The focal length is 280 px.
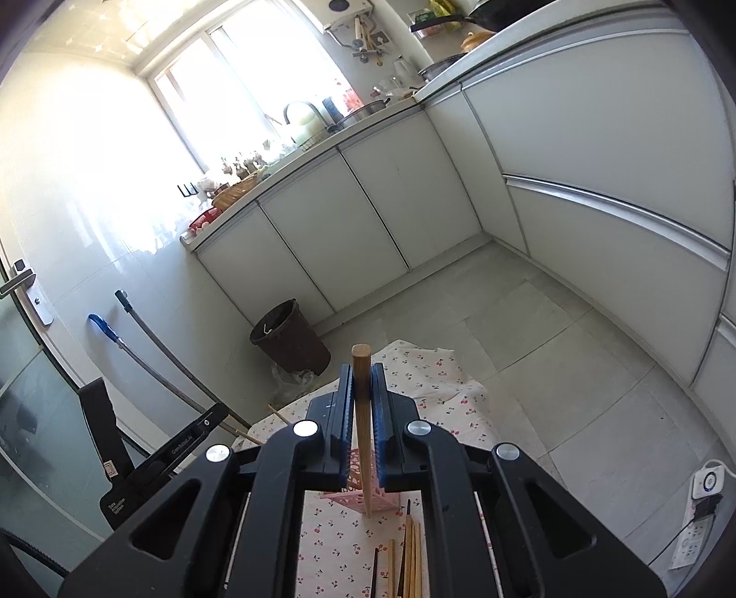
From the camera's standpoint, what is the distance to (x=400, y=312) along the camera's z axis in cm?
124.2

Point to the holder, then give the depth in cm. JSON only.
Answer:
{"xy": [385, 500], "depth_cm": 31.2}

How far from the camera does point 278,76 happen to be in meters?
1.297

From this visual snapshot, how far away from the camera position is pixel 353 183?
3.567 ft

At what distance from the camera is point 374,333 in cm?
121.7

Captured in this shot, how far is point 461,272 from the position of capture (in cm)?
122.7

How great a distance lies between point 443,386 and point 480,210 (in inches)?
35.46

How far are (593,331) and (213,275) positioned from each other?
149.8 cm

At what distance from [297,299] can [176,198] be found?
2.777 ft

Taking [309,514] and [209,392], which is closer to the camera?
[309,514]

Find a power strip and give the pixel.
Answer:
(691, 538)

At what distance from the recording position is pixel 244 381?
41.36 inches

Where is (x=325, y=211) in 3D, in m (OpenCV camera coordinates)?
(-0.174, -0.360, 1.127)

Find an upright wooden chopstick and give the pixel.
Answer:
(361, 414)

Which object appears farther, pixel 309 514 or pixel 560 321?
pixel 560 321

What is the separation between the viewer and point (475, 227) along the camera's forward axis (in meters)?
1.228

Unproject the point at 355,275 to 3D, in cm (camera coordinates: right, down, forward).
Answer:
(-5.8, -10.8, 127.5)

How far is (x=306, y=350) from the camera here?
1122mm

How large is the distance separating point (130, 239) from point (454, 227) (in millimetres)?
1355

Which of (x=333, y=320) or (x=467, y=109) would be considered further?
(x=333, y=320)
